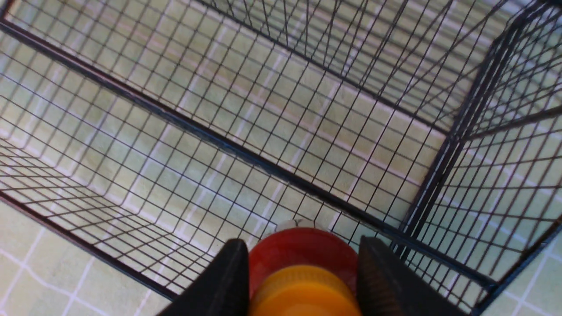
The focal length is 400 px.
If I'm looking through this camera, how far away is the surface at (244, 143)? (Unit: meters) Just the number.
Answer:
0.305
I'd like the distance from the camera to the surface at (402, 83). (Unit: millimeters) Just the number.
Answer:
307
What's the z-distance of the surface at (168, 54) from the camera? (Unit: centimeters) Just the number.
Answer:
31.1
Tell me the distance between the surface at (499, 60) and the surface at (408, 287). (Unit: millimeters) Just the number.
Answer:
248
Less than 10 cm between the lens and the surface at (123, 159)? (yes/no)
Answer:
no
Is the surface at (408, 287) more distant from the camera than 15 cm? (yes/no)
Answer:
no
